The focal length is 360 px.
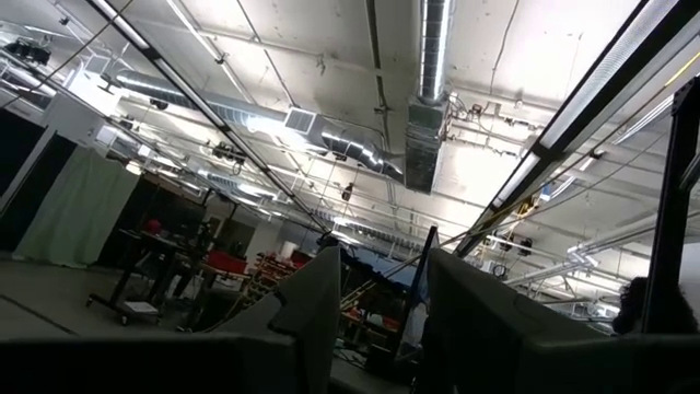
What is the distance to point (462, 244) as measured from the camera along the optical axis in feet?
14.576

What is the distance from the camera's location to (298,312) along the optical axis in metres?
0.065

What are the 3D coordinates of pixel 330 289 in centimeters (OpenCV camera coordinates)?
(-0.5, 2.1, 8.0)

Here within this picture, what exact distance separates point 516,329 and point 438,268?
0.111 feet

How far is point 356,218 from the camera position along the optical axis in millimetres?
4908

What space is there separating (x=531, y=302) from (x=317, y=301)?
0.139ft

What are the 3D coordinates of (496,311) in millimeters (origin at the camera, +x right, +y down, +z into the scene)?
(27, 22, 66)

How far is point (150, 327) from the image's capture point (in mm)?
2877

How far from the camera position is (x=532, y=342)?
0.183 feet

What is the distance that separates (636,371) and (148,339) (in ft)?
0.165

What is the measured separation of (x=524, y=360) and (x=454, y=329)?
2.8 cm

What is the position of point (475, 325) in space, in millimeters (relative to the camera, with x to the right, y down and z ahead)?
(25, 27, 72)

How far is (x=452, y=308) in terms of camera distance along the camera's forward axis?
84 millimetres

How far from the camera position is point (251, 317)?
6.3 centimetres

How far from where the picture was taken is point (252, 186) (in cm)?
494.1

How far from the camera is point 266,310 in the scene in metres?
0.066
